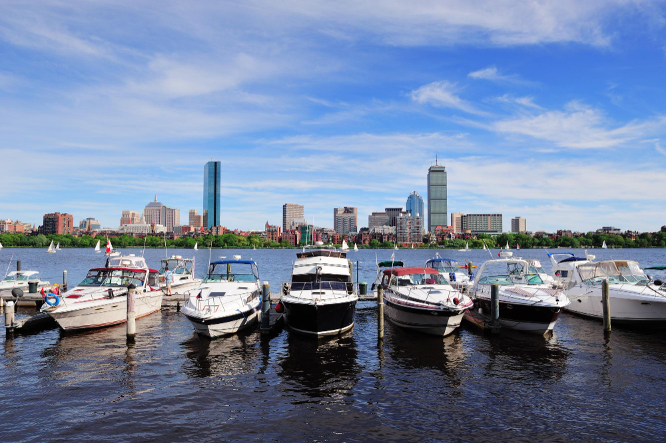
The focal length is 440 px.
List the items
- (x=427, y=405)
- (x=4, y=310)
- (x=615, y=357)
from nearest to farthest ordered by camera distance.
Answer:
(x=427, y=405), (x=615, y=357), (x=4, y=310)

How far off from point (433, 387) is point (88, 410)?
11.4m

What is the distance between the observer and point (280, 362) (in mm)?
19156

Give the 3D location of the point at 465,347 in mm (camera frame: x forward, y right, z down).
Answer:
(21625, 6461, 6121)

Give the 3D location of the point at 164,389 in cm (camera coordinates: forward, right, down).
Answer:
(1555, -588, 587)

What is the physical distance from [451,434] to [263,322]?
44.8 feet

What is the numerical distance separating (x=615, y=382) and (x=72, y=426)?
704 inches

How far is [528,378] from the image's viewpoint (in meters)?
16.7

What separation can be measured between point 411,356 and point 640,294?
1440 centimetres

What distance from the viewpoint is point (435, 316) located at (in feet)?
73.4

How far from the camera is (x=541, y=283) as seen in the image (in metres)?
27.2

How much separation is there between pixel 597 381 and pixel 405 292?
10725 mm

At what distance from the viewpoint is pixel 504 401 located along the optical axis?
47.3 ft

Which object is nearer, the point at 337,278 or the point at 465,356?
the point at 465,356

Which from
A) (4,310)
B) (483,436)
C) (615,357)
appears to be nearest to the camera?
(483,436)

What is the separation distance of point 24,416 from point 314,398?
28.5ft

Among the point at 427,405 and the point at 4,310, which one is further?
the point at 4,310

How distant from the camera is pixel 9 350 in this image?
68.0 feet

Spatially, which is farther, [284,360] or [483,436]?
[284,360]

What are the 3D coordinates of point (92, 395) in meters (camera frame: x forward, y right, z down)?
(14.95, -8.07, 5.84)

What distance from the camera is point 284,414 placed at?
13516mm

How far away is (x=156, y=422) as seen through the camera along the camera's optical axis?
42.3ft

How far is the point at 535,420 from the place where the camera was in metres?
12.9
